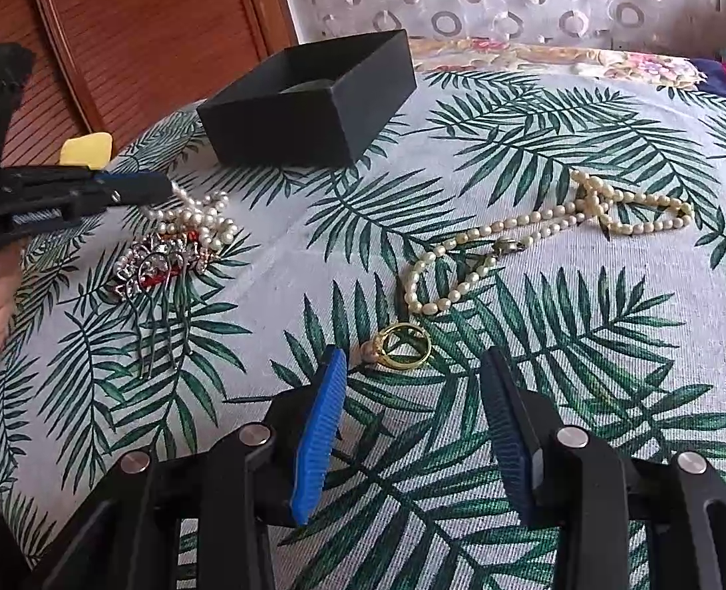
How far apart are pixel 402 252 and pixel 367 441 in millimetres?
93

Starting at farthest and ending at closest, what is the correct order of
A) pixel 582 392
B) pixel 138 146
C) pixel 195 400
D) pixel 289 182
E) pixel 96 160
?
pixel 96 160
pixel 138 146
pixel 289 182
pixel 195 400
pixel 582 392

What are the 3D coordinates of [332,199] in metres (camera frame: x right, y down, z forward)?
(-0.019, -0.056, 0.240)

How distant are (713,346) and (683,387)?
0.081 feet

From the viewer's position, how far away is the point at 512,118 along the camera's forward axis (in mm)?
255

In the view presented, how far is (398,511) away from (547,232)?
5.36 inches

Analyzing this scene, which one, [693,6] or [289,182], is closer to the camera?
[289,182]

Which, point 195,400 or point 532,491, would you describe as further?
point 195,400

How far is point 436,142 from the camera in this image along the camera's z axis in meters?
0.254

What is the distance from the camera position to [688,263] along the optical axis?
141 millimetres

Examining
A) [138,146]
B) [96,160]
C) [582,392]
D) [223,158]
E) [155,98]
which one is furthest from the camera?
[155,98]

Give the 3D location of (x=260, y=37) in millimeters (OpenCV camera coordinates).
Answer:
(-397, -902, 1228)

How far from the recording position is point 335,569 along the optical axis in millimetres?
110

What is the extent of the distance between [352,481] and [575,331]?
99 millimetres

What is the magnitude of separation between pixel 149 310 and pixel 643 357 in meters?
0.248

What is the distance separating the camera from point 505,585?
0.094m

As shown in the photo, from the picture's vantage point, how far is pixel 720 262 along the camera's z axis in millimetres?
134

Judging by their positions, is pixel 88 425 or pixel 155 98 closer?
pixel 88 425

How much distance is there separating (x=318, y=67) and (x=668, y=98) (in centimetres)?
30.8

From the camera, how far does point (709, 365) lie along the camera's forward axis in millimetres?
111

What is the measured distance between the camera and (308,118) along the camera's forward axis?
24.0 cm

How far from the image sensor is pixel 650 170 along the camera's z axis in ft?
0.606

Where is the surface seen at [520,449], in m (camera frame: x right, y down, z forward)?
(0.032, 0.033, 0.076)
